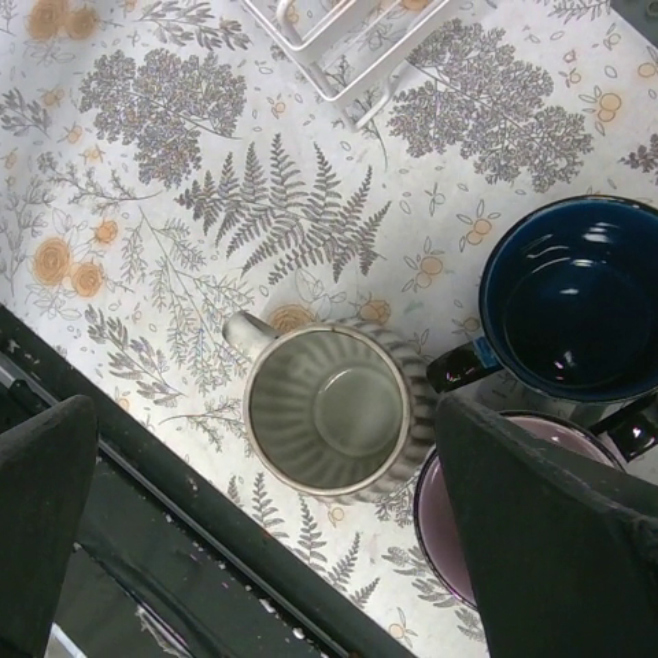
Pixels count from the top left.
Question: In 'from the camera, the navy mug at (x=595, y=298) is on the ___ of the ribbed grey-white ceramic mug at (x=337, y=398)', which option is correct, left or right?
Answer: Right.

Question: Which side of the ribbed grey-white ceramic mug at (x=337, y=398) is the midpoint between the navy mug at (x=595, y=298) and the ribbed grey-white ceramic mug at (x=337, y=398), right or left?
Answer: Right.

